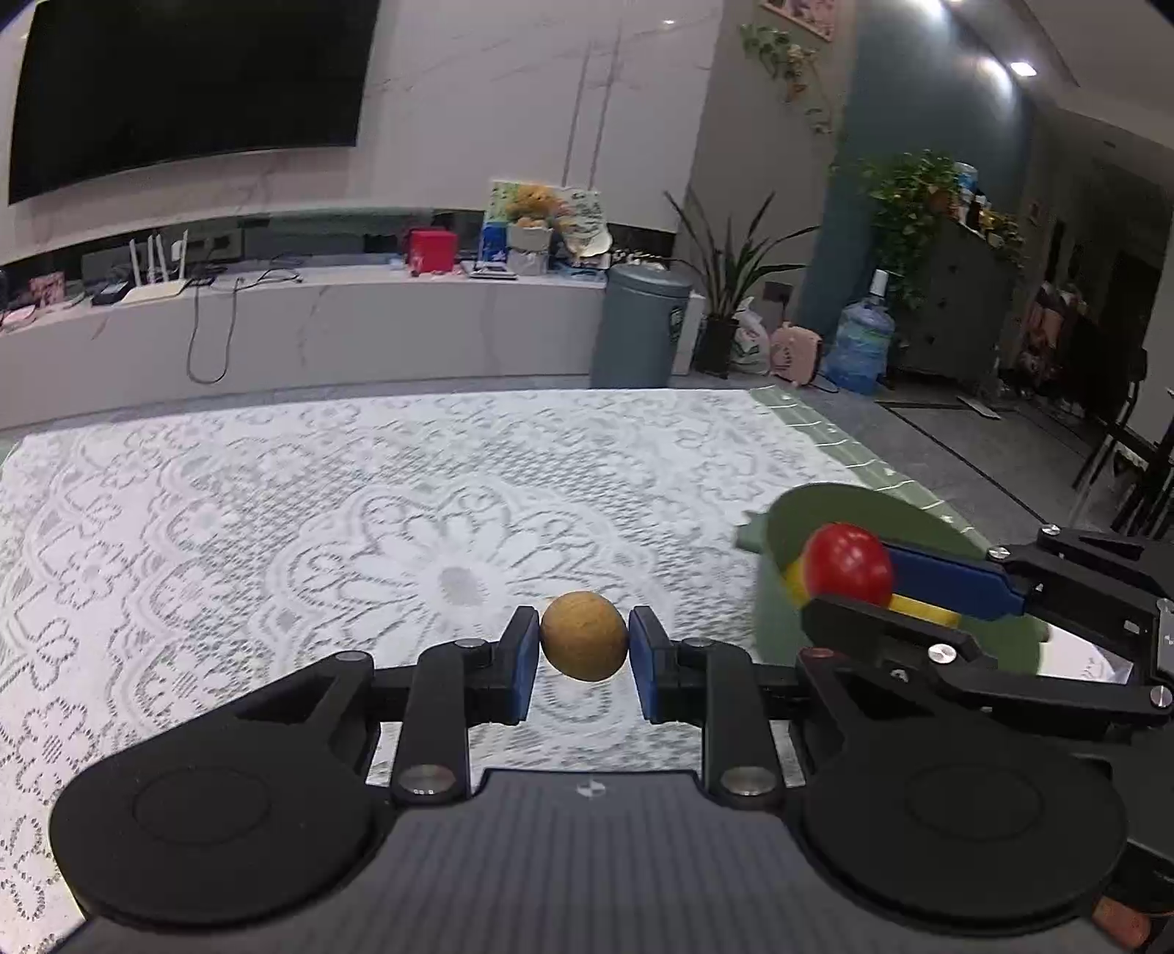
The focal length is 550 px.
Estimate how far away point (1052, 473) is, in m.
2.091
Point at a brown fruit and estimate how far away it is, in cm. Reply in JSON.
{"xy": [585, 635], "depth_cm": 15.0}
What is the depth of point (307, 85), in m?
1.066
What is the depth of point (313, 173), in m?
1.295
